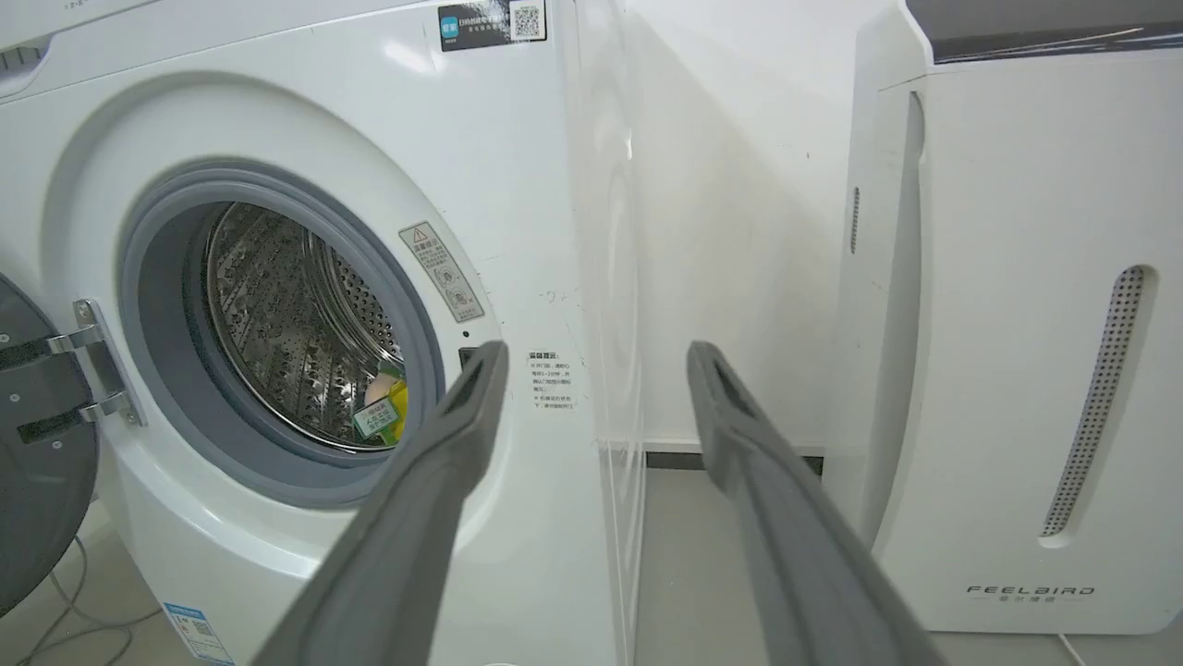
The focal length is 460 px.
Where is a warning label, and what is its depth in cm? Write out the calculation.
Pixel: (420, 239)
Edge pixels: (413, 226), (473, 317)
Size in pixels = sqrt((473 - 413)**2 + (317 - 226)**2) = 109 px
Real size ~ 8.1 cm
Depth = focal length * real size / size in pixels = 460 * 8.1 / 109 = 34.2 cm
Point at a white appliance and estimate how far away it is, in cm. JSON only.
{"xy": [1004, 459], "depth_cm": 46.2}
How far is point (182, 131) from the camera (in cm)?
34.9
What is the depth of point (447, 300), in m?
0.36
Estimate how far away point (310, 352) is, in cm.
65.7
